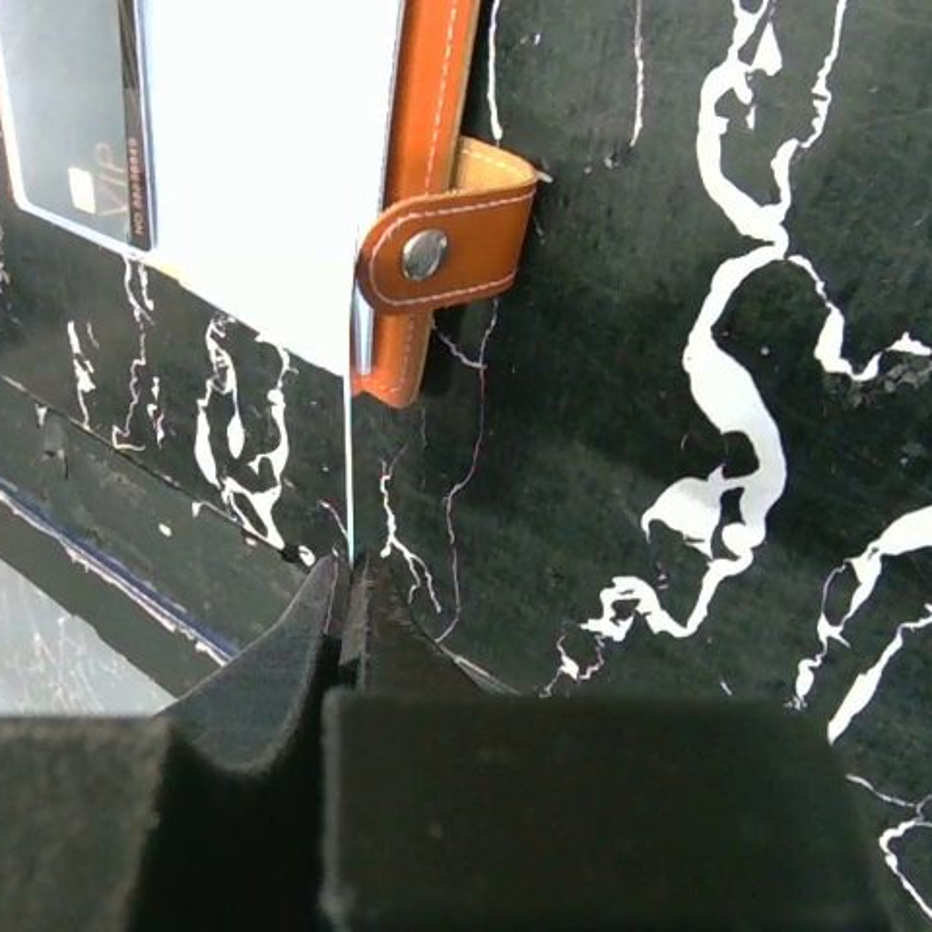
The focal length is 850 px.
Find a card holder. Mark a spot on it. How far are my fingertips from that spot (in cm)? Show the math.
Where the fingertips would meet: pixel (351, 574), depth ≈ 14.9 cm
Card holder: pixel (443, 243), depth ≈ 15.1 cm
Forward = object depth - fingertip depth = 15.1 - 14.9 = 0.2 cm
Right of the fingertips ≈ 1.6 cm
Down from the fingertips ≈ -5.9 cm
Straight-line distance = √(forward² + right² + down²) = √(0.2² + 1.6² + (-5.9)²) = 6.1 cm
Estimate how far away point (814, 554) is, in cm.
15.8
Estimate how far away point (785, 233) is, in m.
0.137
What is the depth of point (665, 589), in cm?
18.4
